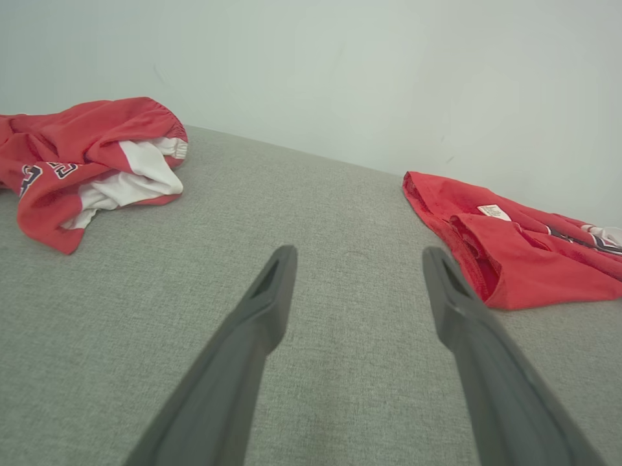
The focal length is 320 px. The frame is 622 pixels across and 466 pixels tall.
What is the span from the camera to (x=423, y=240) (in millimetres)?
304

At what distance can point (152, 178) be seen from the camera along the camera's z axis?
0.278 meters

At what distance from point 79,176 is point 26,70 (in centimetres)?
59.2

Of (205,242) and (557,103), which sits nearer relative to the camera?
(205,242)

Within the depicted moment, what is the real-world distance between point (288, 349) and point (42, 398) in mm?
127

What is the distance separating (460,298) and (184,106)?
2.243 feet

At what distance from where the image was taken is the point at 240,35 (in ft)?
1.866

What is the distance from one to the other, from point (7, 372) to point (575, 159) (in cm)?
86.4

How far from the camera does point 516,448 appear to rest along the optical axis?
48 mm

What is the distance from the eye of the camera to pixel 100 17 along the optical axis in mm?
579

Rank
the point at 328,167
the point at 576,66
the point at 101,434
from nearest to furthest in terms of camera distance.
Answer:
1. the point at 101,434
2. the point at 328,167
3. the point at 576,66

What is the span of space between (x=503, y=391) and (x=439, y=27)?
0.630m

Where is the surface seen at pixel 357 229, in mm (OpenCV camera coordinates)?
(46, -3, 304)

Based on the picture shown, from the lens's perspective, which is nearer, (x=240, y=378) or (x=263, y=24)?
(x=240, y=378)

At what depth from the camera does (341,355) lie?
0.198 metres

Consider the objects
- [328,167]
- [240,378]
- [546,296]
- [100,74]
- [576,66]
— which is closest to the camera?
[240,378]

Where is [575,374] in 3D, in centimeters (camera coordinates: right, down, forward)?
(20.2, 10.9, 20.7)

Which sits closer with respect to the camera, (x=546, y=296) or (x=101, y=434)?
(x=101, y=434)

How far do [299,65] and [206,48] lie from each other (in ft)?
0.545

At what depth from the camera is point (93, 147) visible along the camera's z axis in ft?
0.900

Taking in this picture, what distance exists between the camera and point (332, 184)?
38.0 centimetres

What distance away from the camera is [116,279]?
222 millimetres

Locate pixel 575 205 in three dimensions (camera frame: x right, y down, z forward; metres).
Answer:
(0.605, -0.065, 0.642)
